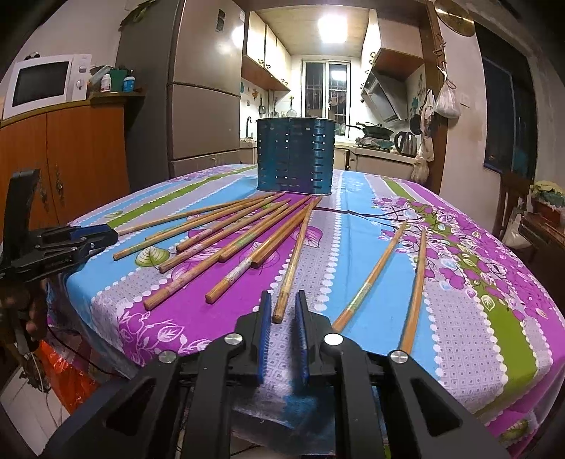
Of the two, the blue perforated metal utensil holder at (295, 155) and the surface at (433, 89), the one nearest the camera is the blue perforated metal utensil holder at (295, 155).
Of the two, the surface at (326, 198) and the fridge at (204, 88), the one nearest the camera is the surface at (326, 198).
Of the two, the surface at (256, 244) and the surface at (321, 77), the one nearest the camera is the surface at (256, 244).
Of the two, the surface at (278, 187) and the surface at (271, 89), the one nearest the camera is the surface at (278, 187).
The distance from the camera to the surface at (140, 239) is 218 millimeters.
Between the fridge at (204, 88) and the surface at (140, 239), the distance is 954 millimeters.
